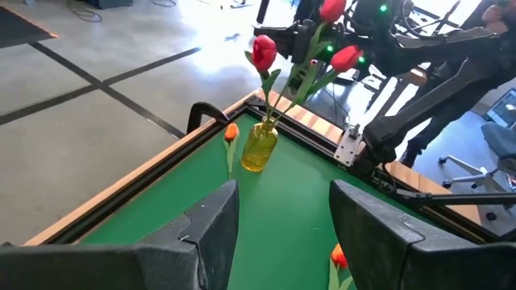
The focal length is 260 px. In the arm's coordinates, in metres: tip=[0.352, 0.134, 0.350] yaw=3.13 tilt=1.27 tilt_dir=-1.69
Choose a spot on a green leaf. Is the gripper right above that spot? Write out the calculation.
Green leaf: at (334, 272)
Spot straight below the gripper: below the image
Offset right in the image ≈ 0.230 m
Offset up in the image ≈ 0.152 m
Image right, in the arm's axes = (cos(yaw), sin(yaw)) = (cos(3.13), sin(3.13)) = (-1.000, 0.012)
Image up, in the arm's axes = (-sin(yaw), cos(yaw)) = (-0.012, -1.000)
Move = offset right × image right + offset up × image up = 0.230 × (-1.000, 0.012) + 0.152 × (-0.012, -1.000) = (-0.232, -0.149) m
New position = tip + move = (0.352, 0.134) + (-0.232, -0.149) = (0.120, -0.015) m
Length of the move = √((-0.232)² + (-0.149)²) = 0.276 m
Lined up (within 0.02 m)? 0.276 ≥ 0.02, so no
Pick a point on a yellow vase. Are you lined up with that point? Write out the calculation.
Yellow vase: at (262, 139)
Spot straight below the gripper: below the image
Offset right in the image ≈ 0.069 m
Offset up in the image ≈ 0.370 m
Image right, in the arm's axes = (cos(yaw), sin(yaw)) = (cos(3.13), sin(3.13)) = (-1.000, 0.012)
Image up, in the arm's axes = (-sin(yaw), cos(yaw)) = (-0.012, -1.000)
Move = offset right × image right + offset up × image up = 0.069 × (-1.000, 0.012) + 0.370 × (-0.012, -1.000) = (-0.073, -0.369) m
New position = tip + move = (0.352, 0.134) + (-0.073, -0.369) = (0.279, -0.235) m
Length of the move = √((-0.073)² + (-0.369)²) = 0.376 m
Lined up (within 0.02 m)? 0.376 ≥ 0.02, so no
